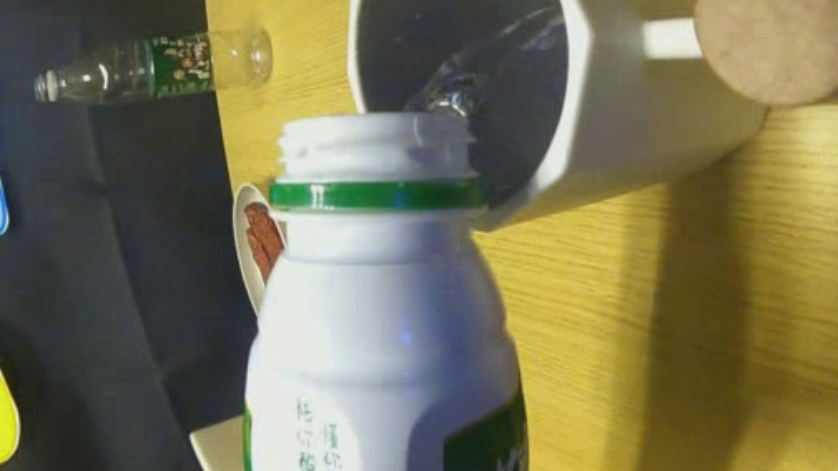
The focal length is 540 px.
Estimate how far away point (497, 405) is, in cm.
8.9
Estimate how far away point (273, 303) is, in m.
0.091
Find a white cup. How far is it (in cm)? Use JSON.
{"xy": [629, 138], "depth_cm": 12.2}
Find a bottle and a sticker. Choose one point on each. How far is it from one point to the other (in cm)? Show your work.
Bottle: pixel (386, 435), depth ~ 8.1 cm
Sticker: pixel (489, 451), depth ~ 8.9 cm
Offset in the image plane ~ 1.9 cm
Depth offset = 8.9 - 8.1 = 0.8 cm
Straight-line distance = sqrt(offset in the image plane**2 + depth offset**2) = sqrt(1.9**2 + 0.8**2) = 2.1 cm
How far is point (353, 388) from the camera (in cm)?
8.1
